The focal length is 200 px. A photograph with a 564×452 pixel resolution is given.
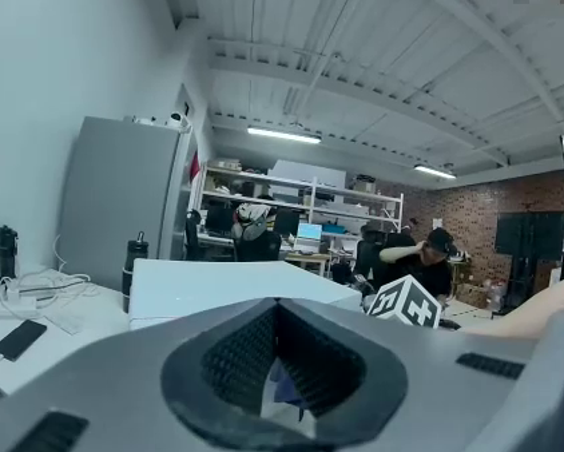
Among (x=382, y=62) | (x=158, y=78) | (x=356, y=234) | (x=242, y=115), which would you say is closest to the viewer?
(x=158, y=78)

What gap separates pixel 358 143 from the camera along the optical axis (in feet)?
12.412

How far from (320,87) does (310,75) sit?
0.188m

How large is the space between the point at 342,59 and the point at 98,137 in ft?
7.478

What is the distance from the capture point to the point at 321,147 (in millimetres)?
3986

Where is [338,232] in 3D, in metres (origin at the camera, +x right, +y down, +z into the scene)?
(1.055, 0.121, 3.704)

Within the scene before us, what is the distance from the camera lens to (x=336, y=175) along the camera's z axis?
4.140 meters

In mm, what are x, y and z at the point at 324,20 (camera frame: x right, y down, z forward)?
(395, -1786, 1236)

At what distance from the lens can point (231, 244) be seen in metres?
2.924

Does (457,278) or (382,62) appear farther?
(457,278)

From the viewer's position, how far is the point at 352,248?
137.50 inches

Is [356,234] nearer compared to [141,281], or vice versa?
[141,281]

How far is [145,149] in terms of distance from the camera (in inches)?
29.07

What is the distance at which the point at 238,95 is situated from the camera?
2666mm

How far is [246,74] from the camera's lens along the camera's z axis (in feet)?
6.168

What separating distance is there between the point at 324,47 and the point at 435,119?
1975 mm

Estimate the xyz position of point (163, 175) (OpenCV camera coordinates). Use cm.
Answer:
(-51.4, -20.9, 77.9)

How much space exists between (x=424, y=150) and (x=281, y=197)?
3.109 m

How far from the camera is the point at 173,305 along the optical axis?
0.267m

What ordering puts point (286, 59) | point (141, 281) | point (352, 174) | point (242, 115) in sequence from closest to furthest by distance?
point (141, 281) < point (286, 59) < point (242, 115) < point (352, 174)

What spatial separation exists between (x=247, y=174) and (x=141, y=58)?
8.089 feet

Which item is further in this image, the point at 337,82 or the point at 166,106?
the point at 337,82

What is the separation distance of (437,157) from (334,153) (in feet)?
7.486
